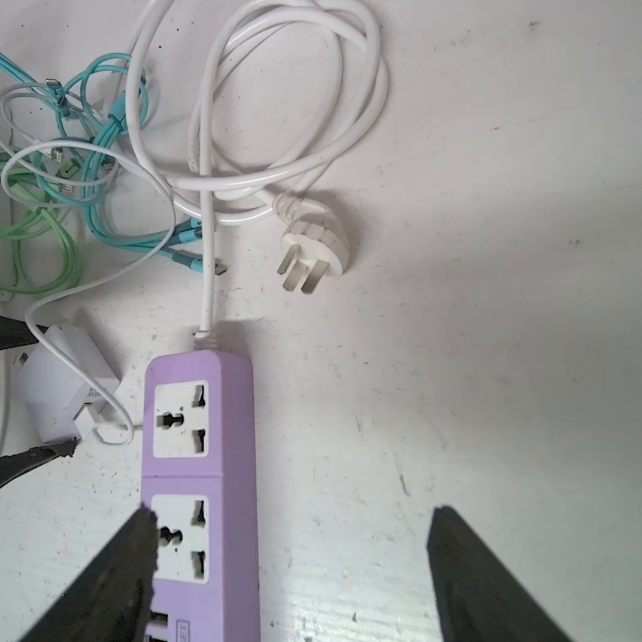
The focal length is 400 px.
**Question:** To put the purple power strip at the plug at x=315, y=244, which way in the frame must it move? Answer with up or down.
**Answer:** up

**Question:** is the robot's hand on the left or right of the purple power strip in this shot?
**Answer:** right

**Question:** The plug is where the purple power strip has to end up. Which way does it move, left or right?
**Answer:** right

**Question:** Picture the gripper moving 20 centimeters forward the way it points: would its fingertips end up short of the purple power strip?
**Answer:** no

